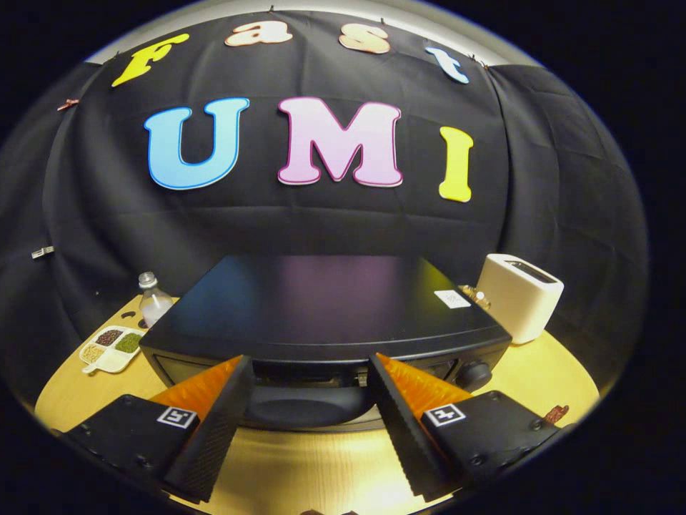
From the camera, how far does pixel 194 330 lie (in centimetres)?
15.2

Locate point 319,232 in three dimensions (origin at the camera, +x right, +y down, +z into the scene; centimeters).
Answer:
(-6.7, -8.3, 66.3)

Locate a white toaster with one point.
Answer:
(520, 295)

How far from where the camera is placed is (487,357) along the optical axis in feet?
0.54

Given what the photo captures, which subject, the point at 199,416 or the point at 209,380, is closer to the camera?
the point at 199,416

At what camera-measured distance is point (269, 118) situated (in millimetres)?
524

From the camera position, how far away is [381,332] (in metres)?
0.17

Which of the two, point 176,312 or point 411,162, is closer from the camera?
point 176,312

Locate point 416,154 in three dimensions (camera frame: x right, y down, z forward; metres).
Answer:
(0.246, -0.372, 0.656)

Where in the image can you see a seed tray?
[112,349]

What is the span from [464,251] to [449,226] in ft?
0.47

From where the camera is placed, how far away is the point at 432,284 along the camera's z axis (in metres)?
0.26

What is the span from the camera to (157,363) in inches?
4.99

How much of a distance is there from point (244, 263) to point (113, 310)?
0.70m

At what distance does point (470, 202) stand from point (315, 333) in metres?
0.84

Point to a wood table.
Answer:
[302,472]

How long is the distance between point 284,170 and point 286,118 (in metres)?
0.18

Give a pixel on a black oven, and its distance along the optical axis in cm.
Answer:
(320,315), 19.2 cm

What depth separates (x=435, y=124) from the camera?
63.9 centimetres

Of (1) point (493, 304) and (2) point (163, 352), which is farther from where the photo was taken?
(1) point (493, 304)

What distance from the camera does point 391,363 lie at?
128 millimetres
